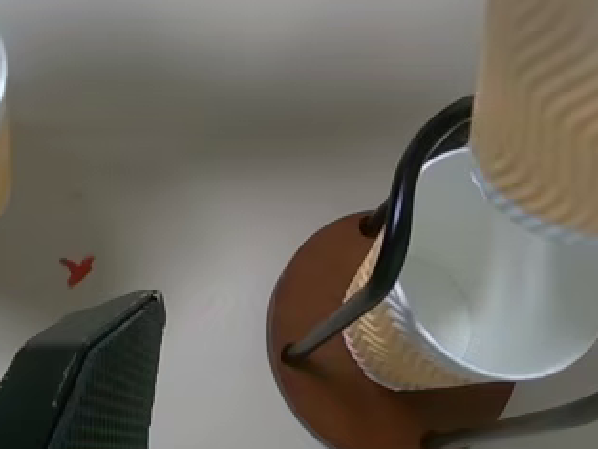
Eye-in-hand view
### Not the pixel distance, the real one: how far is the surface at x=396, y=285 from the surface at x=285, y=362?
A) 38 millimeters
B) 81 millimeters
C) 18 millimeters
B

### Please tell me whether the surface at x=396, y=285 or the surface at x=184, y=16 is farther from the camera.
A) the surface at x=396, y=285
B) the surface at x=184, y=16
B

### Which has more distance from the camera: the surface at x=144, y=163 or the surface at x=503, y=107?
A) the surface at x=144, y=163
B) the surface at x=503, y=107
A

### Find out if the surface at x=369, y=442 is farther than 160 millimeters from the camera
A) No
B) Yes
B

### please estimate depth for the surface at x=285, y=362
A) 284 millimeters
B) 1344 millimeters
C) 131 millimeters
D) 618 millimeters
A

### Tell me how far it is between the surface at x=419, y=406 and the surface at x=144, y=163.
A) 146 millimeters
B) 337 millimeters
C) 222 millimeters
A

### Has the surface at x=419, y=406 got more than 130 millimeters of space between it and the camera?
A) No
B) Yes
B

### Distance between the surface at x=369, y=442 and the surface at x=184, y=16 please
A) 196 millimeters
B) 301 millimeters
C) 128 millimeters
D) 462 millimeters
A

